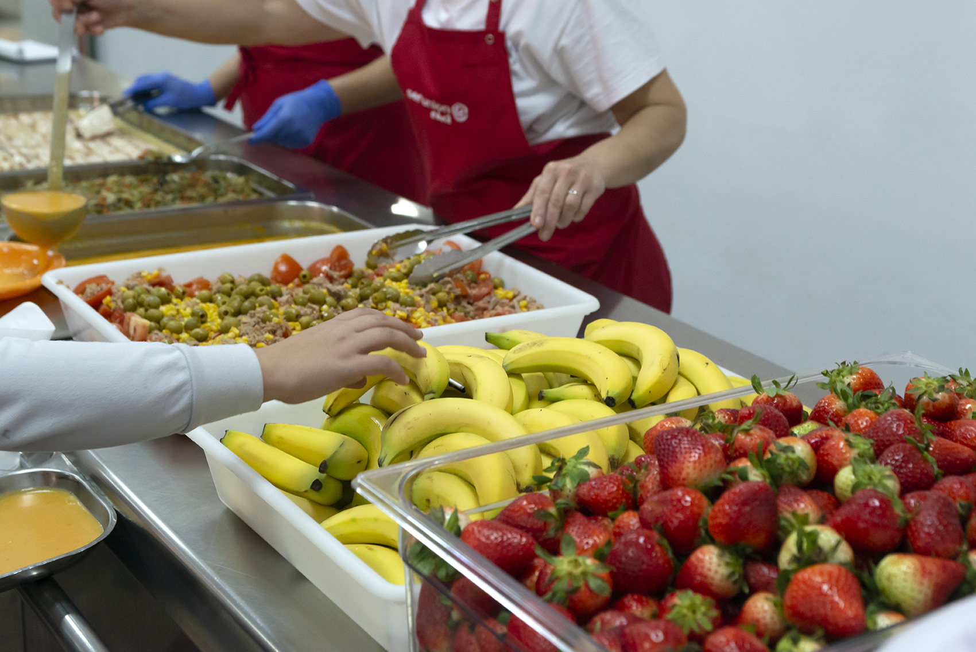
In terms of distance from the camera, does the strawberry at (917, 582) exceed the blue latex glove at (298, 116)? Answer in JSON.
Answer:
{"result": false}
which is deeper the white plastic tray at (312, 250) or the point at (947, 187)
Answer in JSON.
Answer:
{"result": "point at (947, 187)"}
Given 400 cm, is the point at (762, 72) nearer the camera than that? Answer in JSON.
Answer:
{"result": true}
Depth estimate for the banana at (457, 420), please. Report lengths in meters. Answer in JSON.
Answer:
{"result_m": 1.018}
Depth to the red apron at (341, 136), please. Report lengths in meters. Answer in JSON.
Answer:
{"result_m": 2.061}
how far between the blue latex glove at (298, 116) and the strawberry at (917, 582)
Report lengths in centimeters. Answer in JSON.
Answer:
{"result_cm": 122.4}
